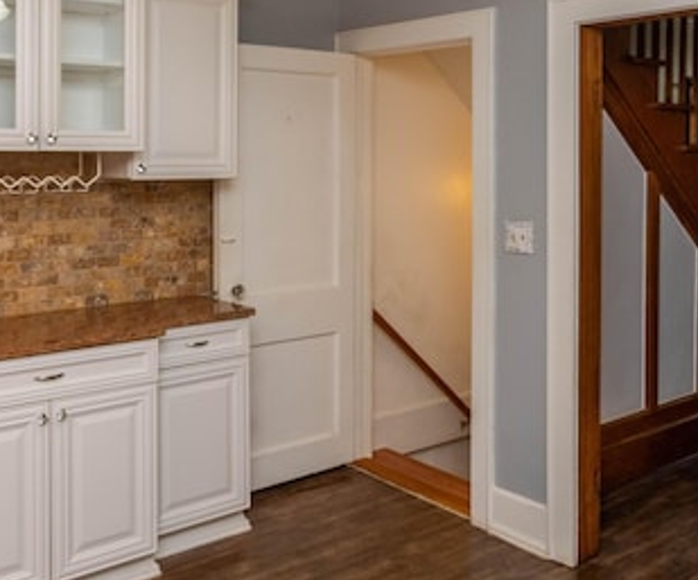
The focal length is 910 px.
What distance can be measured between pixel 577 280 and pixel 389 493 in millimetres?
1463

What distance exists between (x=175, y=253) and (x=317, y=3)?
143 cm

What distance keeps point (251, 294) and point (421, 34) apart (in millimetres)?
1388

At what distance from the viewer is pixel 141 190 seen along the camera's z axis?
12.9 ft

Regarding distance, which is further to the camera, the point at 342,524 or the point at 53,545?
the point at 342,524

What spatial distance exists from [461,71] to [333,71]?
2.68ft

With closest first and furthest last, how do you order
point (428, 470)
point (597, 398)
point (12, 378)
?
1. point (12, 378)
2. point (597, 398)
3. point (428, 470)

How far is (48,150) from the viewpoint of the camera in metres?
3.21

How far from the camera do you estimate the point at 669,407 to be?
471 centimetres

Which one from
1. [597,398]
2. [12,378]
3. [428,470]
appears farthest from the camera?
[428,470]

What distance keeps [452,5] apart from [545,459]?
192cm

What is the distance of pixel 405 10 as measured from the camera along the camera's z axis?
4.12 m

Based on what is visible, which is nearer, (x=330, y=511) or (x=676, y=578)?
(x=676, y=578)

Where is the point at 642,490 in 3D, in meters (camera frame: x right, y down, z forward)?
(1.40, 0.96, 4.32)

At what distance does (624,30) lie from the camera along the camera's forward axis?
423cm

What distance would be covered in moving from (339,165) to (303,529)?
1.72m

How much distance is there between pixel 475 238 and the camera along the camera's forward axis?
3786mm

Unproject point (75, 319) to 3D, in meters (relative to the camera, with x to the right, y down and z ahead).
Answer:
(-1.05, 0.11, 3.53)

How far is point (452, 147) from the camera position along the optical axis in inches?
197

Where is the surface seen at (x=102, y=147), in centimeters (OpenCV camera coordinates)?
(-91, -52, 338)

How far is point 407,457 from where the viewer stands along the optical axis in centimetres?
484

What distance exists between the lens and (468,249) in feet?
17.0

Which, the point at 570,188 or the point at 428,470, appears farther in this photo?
the point at 428,470
